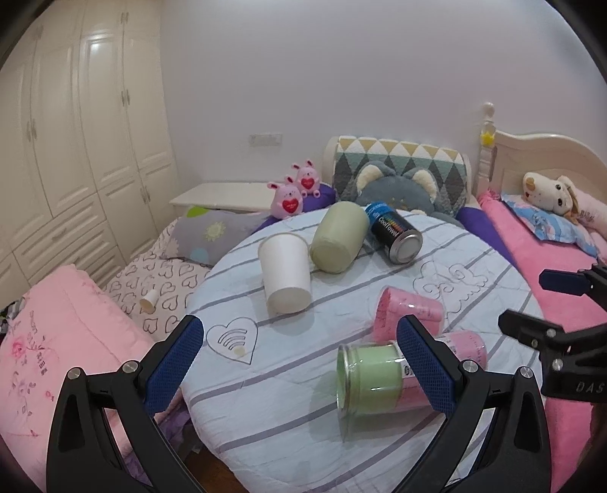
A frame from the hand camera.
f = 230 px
Exceeds 0.13 metres in width: the white paper cup at (283,252)?
No.
Give me the direct distance from the light striped cloth at (266,416) to the white paper cup at (283,252). Use m. A rough figure will do.
The distance of the light striped cloth at (266,416) from the white paper cup at (283,252) is about 0.19 metres.
If you stretched a string from the pink cup at (397,303) straight to the black can at (403,242), how long would it be? Use m. A rough figure will do.
In the real scene, the pink cup at (397,303) and the black can at (403,242) are separated by 0.15 metres, point to point.
closer to camera: the pink cup at (397,303) or the white paper cup at (283,252)?
Comparing the pink cup at (397,303) and the white paper cup at (283,252), the smaller distance from the camera belongs to the pink cup.
Give the true size of the white paper cup at (283,252) along its longest axis. Use m. A rough figure will do.
The longest measurement of the white paper cup at (283,252) is around 0.10 metres.
From the camera, how far is the black can? Use m. A rough figure will do.
In this image, the depth of the black can is roughly 0.32 metres.
